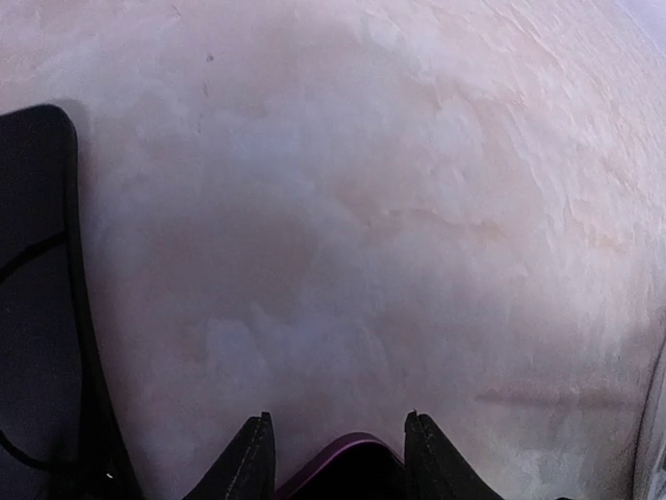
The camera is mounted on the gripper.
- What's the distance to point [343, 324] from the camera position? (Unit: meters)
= 0.110
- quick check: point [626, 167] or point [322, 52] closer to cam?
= point [322, 52]
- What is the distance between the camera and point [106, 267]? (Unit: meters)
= 0.089
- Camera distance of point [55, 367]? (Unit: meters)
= 0.075
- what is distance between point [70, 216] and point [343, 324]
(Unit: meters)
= 0.085
